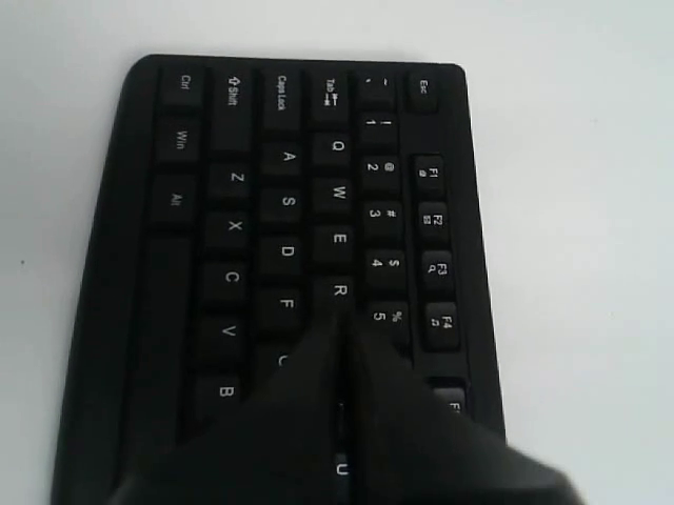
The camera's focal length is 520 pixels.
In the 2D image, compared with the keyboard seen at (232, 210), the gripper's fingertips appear lower.
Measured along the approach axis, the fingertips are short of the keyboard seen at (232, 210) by 8 cm.
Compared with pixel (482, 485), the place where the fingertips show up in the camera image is higher.
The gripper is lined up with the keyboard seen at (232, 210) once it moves 4 cm left and 2 cm up.
